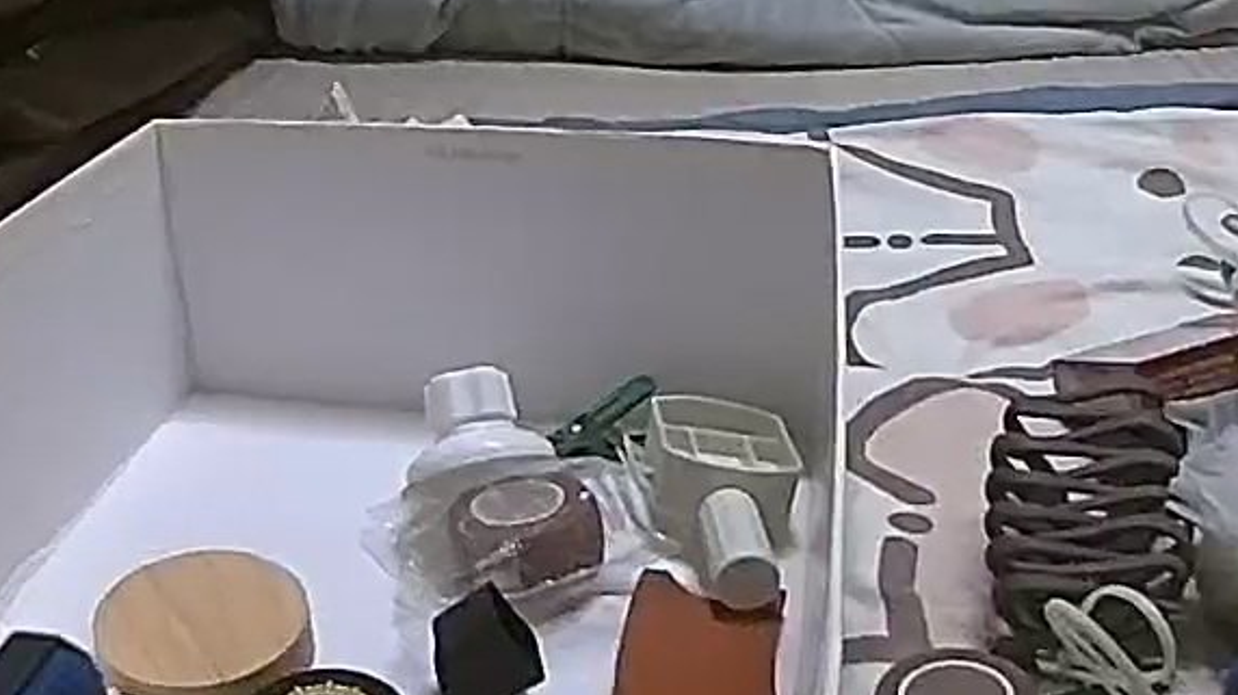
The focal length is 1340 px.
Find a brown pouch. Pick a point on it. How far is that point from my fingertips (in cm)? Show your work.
Where the fingertips would meet: pixel (651, 617), depth: about 13.1 cm
Brown pouch: pixel (695, 672), depth: about 35.6 cm
Forward = object depth - fingertip depth = 35.6 - 13.1 = 22.5 cm
Right of the fingertips: about 1.2 cm
Down from the fingertips: about 7.6 cm
Distance = sqrt(forward^2 + right^2 + down^2) = sqrt(22.5^2 + 1.2^2 + 7.6^2) = 23.8 cm
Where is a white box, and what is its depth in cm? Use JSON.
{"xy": [191, 349], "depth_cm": 53.0}
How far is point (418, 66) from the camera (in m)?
1.023
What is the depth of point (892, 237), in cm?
65.3
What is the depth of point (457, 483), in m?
0.417
